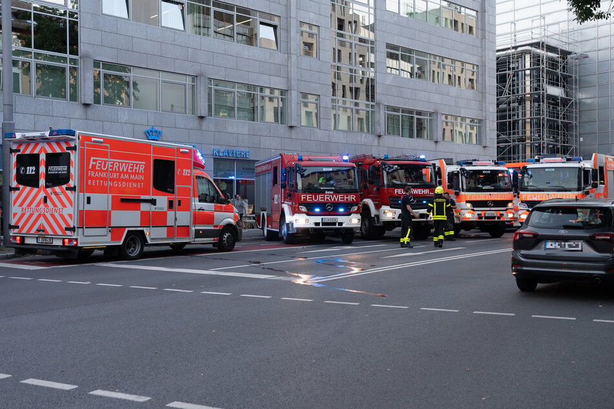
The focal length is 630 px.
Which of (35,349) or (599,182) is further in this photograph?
(599,182)

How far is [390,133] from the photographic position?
38594mm

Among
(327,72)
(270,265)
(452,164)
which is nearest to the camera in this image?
(270,265)

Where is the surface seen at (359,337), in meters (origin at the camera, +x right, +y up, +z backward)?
(0.57, -1.43, -6.80)

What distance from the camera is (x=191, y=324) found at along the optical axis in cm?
752

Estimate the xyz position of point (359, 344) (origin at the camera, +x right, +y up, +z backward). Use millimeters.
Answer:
(537, -1436, -6504)

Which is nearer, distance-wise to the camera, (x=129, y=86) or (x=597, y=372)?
(x=597, y=372)

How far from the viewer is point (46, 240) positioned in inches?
569

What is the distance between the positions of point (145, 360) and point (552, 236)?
20.7 ft

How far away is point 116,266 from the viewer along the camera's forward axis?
1414 cm

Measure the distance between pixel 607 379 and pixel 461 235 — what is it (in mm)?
21715

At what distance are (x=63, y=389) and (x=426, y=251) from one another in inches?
541

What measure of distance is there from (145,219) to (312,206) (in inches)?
235

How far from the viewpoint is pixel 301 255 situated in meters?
16.8

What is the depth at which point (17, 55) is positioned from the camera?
2394cm

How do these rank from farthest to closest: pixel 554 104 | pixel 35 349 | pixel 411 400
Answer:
pixel 554 104, pixel 35 349, pixel 411 400

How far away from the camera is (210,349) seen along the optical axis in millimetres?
6270

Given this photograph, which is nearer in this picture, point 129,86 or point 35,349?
point 35,349

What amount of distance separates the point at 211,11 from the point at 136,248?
17564 millimetres

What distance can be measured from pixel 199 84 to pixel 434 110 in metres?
18.0

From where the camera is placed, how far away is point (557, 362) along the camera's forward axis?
5777 mm

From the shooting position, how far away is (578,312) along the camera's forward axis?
8.27m

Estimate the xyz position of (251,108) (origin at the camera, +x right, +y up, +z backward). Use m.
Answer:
(-2.75, 4.76, -31.41)
